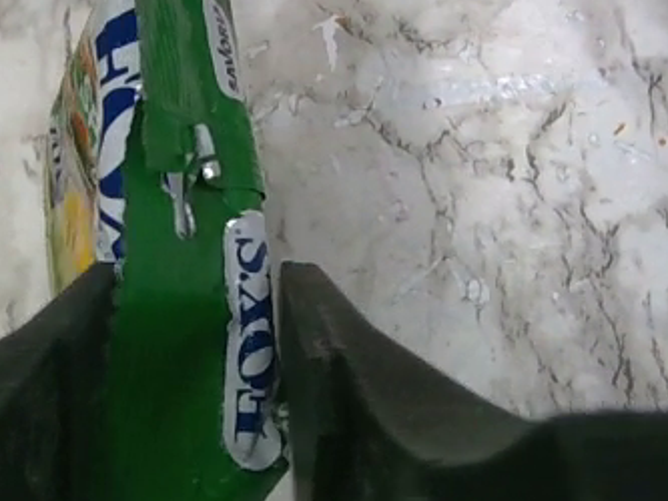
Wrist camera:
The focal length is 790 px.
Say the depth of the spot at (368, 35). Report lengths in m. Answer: 0.262 m
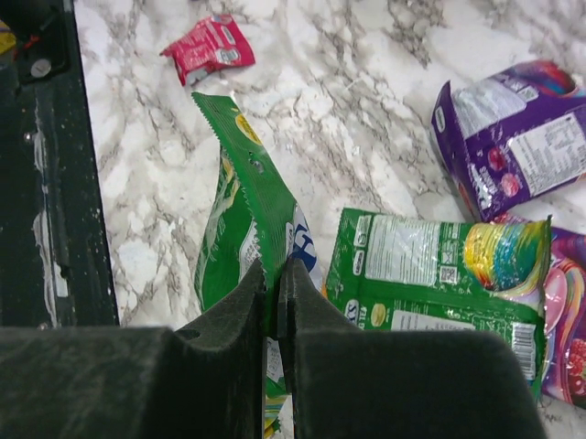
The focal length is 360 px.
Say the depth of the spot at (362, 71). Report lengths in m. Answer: 0.384 m
